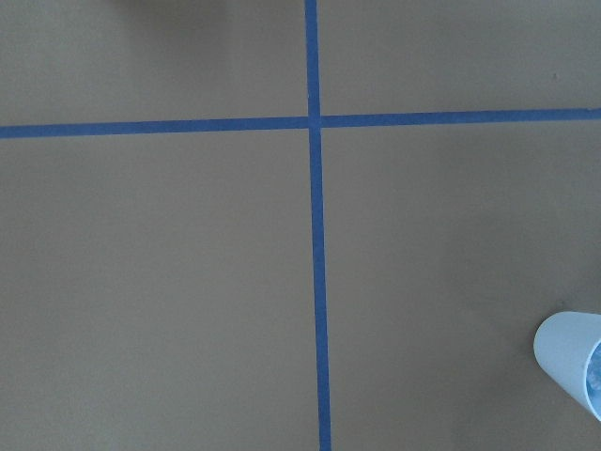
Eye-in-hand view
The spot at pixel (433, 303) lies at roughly 37.0 cm from the camera.
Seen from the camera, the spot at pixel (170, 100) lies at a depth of 36.4 cm.
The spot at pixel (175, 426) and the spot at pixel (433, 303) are 24.2 cm apart.
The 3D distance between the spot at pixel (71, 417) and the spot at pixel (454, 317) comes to 33.5 cm.
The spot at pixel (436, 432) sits 37.3 cm from the camera.
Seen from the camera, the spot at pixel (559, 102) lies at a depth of 36.8 cm.
